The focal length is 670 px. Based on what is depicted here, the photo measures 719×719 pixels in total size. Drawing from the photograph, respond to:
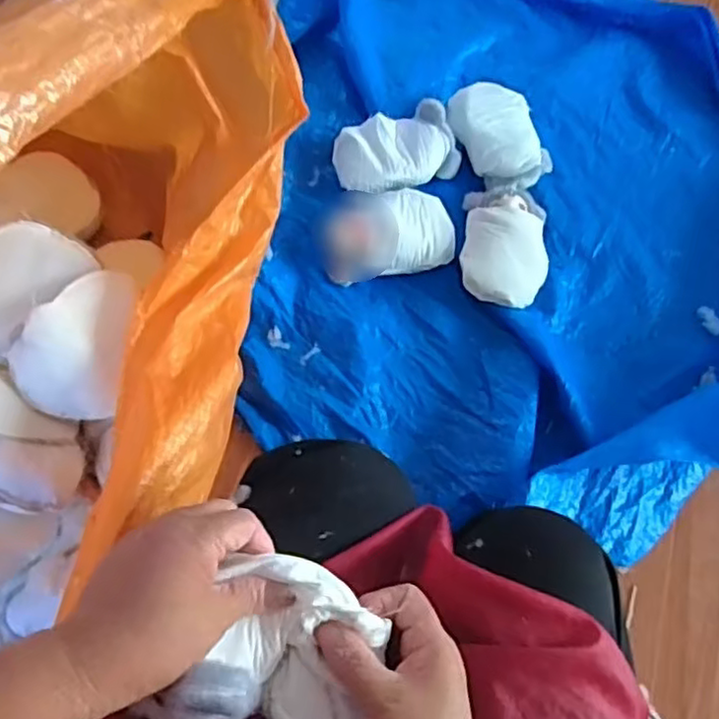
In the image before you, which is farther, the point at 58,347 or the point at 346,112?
the point at 346,112

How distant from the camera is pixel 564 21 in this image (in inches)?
44.35

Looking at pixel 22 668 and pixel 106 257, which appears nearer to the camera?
pixel 22 668

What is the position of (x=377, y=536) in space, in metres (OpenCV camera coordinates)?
(0.013, 0.127, 0.480)

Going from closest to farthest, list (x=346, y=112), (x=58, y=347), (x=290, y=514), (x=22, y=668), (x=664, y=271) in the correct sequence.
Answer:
(x=22, y=668) → (x=290, y=514) → (x=58, y=347) → (x=664, y=271) → (x=346, y=112)

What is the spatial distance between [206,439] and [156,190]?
436 mm

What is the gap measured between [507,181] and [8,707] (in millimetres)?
871

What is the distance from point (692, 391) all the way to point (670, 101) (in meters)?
0.503

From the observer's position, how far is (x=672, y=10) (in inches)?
43.97

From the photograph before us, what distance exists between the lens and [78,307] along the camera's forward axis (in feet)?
2.442

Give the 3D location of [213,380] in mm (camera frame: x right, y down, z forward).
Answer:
(-155, 22, 709)

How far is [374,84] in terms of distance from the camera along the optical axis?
41.95 inches

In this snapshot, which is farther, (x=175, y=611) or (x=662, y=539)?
(x=662, y=539)

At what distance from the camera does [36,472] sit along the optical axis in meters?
0.706

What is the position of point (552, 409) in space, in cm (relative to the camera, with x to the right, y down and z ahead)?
(24.4, 6.3, 85.2)

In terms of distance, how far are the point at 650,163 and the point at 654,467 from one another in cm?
50.1

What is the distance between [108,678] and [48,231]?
60.7 centimetres

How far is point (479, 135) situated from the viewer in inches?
38.63

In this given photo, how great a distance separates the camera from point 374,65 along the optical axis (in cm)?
107.3

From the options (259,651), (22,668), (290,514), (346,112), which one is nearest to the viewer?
(22,668)

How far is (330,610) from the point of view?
1.274 feet

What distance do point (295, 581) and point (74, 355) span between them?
478 millimetres

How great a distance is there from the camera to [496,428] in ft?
2.721
